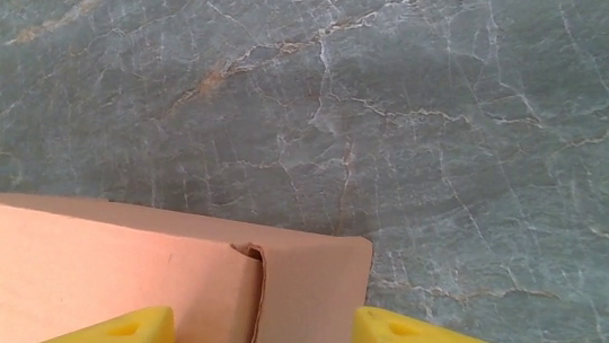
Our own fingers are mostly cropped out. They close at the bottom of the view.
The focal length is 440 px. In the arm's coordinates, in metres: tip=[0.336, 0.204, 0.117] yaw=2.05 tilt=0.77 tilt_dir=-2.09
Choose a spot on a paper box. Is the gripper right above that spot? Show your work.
Paper box: pixel (7, 272)
Spot straight below the gripper: (270, 325)
Offset right in the picture ≈ -0.081 m
Offset up in the picture ≈ 0.009 m
Picture right, in the arm's axes = (cos(yaw), sin(yaw)) = (cos(2.05), sin(2.05)) = (-0.461, 0.887)
Picture up, in the arm's axes = (-sin(yaw), cos(yaw)) = (-0.887, -0.461)
Move = offset right * picture right + offset up * picture up = -0.081 * (-0.461, 0.887) + 0.009 * (-0.887, -0.461) = (0.029, -0.076) m
Goal = tip + move = (0.336, 0.204) + (0.029, -0.076) = (0.365, 0.128) m
Length of the move = sqrt(0.029^2 + (-0.076)^2) = 0.081 m
Lined up (within 0.02 m)? 0.081 >= 0.02, so no
